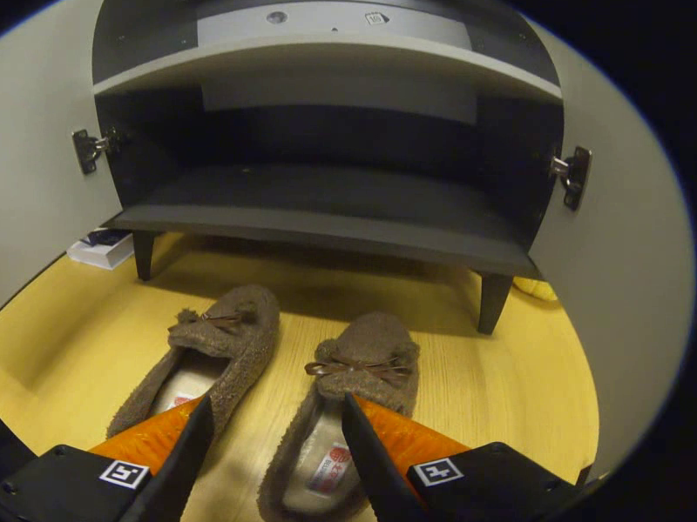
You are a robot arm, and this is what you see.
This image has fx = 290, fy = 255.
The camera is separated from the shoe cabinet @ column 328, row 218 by 24.4 cm.
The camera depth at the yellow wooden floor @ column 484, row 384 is 24.5 cm.
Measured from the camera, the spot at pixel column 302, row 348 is 26.0 cm away.
